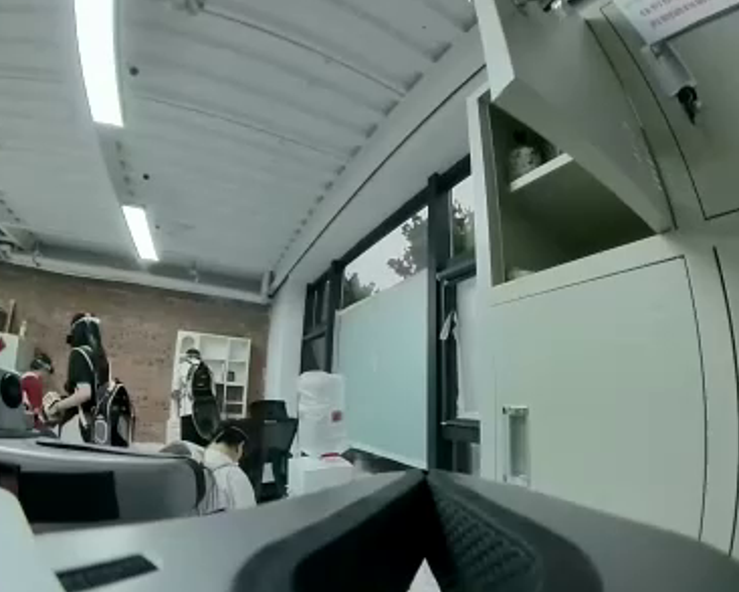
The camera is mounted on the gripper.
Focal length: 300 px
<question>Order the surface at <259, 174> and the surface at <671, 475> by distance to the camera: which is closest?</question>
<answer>surface at <671, 475></answer>
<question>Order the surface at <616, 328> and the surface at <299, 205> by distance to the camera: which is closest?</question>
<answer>surface at <616, 328></answer>
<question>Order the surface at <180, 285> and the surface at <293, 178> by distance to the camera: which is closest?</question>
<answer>surface at <293, 178></answer>
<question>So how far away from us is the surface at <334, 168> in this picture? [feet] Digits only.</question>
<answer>8.0</answer>
